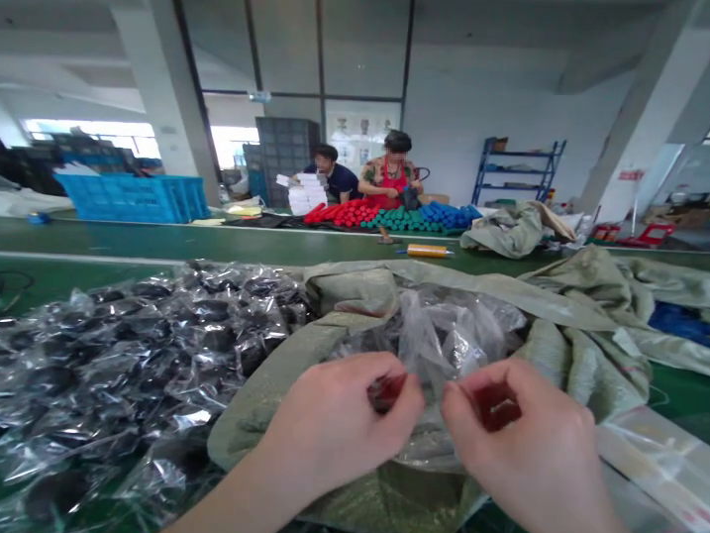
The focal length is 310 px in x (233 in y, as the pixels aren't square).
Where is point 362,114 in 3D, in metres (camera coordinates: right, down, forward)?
(0.124, -2.548, 4.376)

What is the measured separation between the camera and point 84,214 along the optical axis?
1.829 m

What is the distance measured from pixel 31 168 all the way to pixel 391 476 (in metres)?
8.522

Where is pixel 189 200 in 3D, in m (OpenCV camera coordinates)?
(-0.947, -0.487, 1.983)

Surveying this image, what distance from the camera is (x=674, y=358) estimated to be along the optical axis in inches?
20.62

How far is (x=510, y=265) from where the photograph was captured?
1293 mm

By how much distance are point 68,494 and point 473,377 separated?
1.489 feet

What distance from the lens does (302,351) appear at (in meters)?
0.379

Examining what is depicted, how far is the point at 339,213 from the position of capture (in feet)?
6.483

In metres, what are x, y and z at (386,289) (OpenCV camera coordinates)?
(0.051, 0.051, 0.481)

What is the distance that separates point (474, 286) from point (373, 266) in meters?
0.191

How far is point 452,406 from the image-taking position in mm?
167

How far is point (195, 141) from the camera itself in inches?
182.79

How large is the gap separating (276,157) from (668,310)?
290.82 inches

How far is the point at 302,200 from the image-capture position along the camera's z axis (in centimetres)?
225.6

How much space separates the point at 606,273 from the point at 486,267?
1.852 ft

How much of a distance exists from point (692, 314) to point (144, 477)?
118.4 cm

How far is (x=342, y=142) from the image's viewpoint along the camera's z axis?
457.3cm
